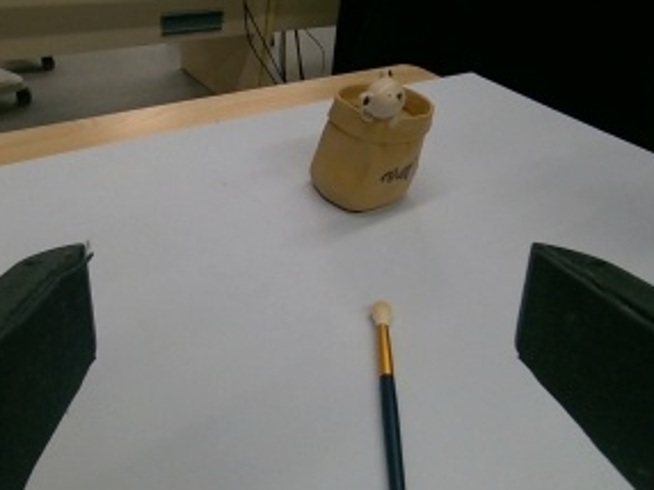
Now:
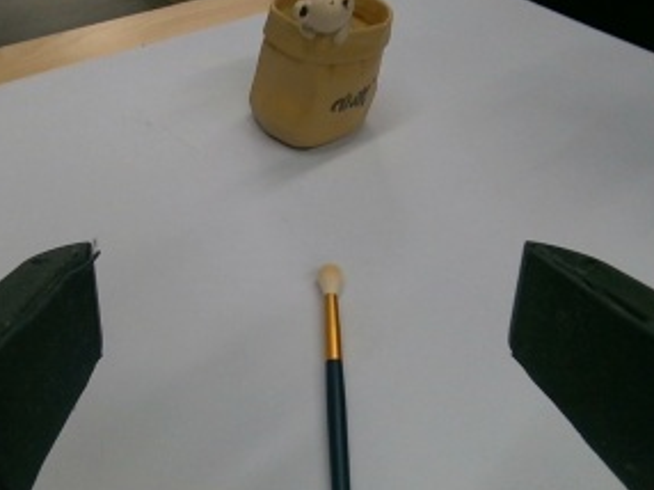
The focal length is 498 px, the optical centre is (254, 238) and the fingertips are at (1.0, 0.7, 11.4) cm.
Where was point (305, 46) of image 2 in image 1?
[364, 128]
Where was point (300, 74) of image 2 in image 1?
[357, 149]
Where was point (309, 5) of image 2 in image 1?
[371, 96]
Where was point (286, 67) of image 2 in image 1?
[346, 144]
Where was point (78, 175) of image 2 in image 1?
[166, 219]
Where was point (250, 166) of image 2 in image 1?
[309, 222]
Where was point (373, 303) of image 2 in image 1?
[419, 336]
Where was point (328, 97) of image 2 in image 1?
[379, 169]
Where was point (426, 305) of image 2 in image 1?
[464, 341]
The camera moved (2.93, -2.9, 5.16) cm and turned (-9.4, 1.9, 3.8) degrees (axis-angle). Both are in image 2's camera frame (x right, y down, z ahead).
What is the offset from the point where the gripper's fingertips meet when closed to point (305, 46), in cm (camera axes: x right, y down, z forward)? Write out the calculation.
In image 1: (364, 128)
Lens distortion: small
Corrected for the turn = (364, 128) rotated by (9.4, -1.9, -3.8) degrees = (341, 32)
Parallax in x = 341 - 305 = 36 px
Pixels from centre = 341 - 254 = 87 px
Depth = (focal length · move right - pixels from centre · move ahead) / parallax = (498 · 2.93 - 87 · 5.16) / 36 = (1459.14 - 448.92) / 36 = 1010.22 / 36 = 28.1 cm
Right of the camera = (x - centre x) · depth / focal length = (305 - 254) · 28.1 / 498 = 2.9 cm
Down from the camera = (y - centre y) · depth / focal length = (46 - 238) · 28.1 / 498 = -10.8 cm
Offset = (right, down, depth) - fingertips = (2.9, -10.8, 28.1) - (1.0, 0.7, 11.4) = (1.9, -11.5, 16.7) cm
Is that point where the fingertips would close? no
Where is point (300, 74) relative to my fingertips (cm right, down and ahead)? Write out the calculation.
In image 1: (357, 149)
Lens distortion: small
Corrected for the turn = (357, 149) rotated by (9.4, -1.9, -3.8) degrees = (335, 56)
Parallax in x = 335 - 300 = 35 px
Pixels from centre = 335 - 254 = 81 px
Depth = (focal length · move right - pixels from centre · move ahead) / parallax = (498 · 2.93 - 81 · 5.16) / 35 = (1459.14 - 417.96) / 35 = 1041.18 / 35 = 29.7 cm
Right of the camera = (x - centre x) · depth / focal length = (300 - 254) · 29.7 / 498 = 2.7 cm
Down from the camera = (y - centre y) · depth / focal length = (74 - 238) · 29.7 / 498 = -9.8 cm
Offset = (right, down, depth) - fingertips = (2.7, -9.8, 29.7) - (1.0, 0.7, 11.4) = (1.7, -10.5, 18.3) cm
Is that point where the fingertips would close? no
